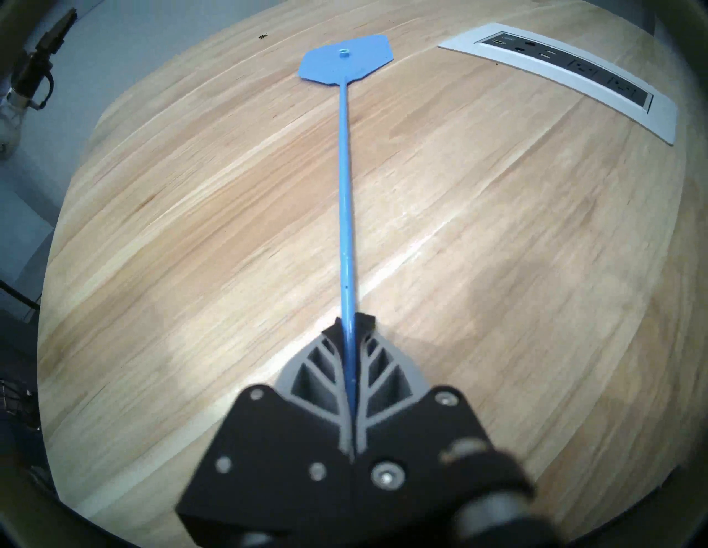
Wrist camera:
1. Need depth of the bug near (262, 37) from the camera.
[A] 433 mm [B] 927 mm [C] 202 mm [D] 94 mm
[A]
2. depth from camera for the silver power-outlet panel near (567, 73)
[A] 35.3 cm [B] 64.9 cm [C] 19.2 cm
[C]
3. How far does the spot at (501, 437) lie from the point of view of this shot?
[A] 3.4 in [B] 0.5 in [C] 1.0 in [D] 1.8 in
[A]
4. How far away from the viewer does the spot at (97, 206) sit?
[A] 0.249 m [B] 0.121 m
[A]
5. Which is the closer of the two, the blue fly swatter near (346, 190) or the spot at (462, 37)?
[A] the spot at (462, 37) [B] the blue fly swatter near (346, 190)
[B]
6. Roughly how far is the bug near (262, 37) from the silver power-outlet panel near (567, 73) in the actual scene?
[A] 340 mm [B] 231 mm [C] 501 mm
[C]
